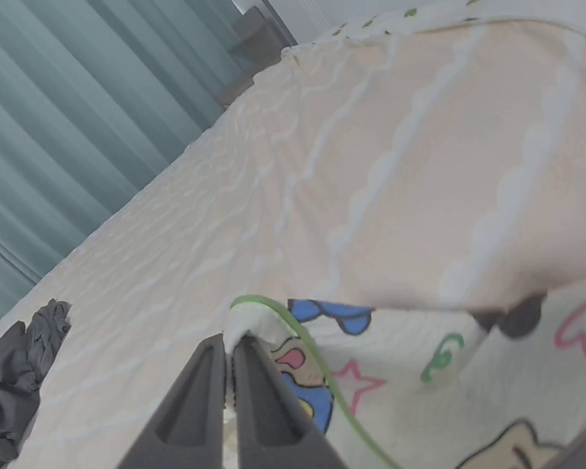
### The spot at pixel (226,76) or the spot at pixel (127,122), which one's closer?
the spot at pixel (127,122)

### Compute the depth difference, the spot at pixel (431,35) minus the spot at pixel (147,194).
-62.0 cm

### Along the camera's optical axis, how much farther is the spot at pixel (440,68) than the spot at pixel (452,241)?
3.5 cm

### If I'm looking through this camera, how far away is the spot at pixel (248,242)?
33.9 cm

